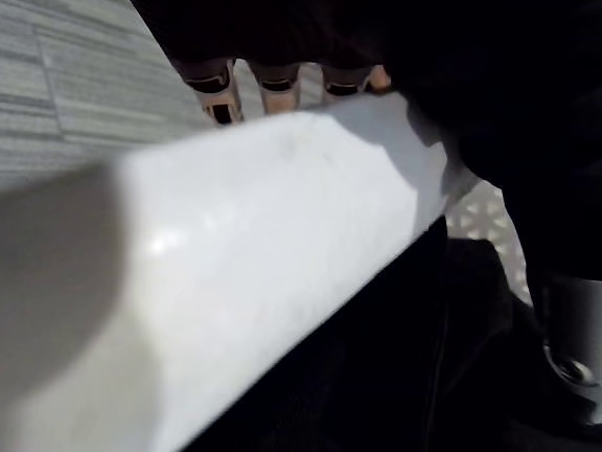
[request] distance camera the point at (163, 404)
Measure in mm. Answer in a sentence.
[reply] The camera is 54 mm from the point at (163, 404).
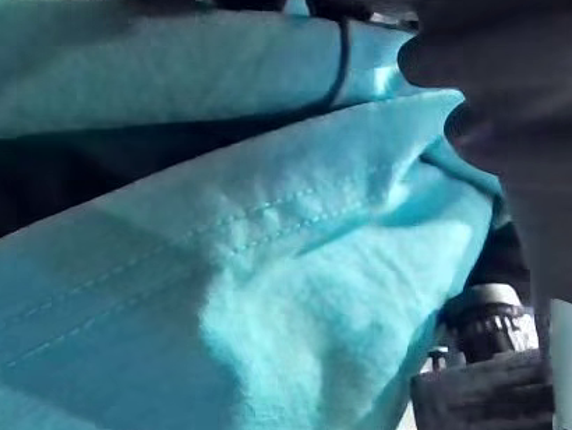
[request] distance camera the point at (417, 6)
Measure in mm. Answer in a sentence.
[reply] The camera is 65 mm from the point at (417, 6).
